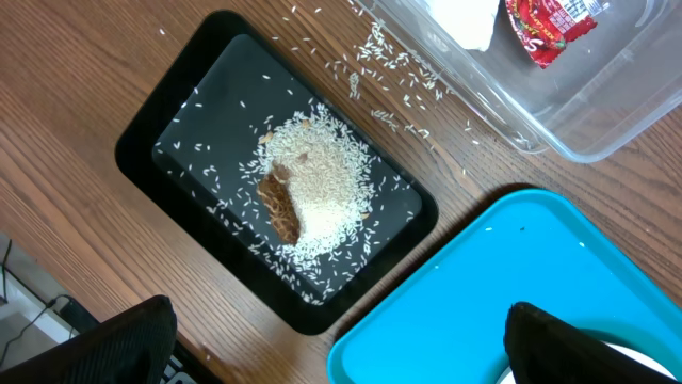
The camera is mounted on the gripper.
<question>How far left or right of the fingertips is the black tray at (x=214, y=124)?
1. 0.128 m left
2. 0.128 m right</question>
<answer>1.</answer>
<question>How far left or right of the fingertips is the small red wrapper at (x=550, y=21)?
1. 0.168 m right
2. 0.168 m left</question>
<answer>1.</answer>
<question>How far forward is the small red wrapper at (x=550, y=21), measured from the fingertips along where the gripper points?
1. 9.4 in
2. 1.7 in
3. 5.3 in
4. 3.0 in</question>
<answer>1.</answer>
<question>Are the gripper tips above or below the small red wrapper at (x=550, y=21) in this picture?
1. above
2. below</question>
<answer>2.</answer>
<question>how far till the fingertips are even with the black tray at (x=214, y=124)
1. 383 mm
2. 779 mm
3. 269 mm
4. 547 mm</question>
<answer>3.</answer>
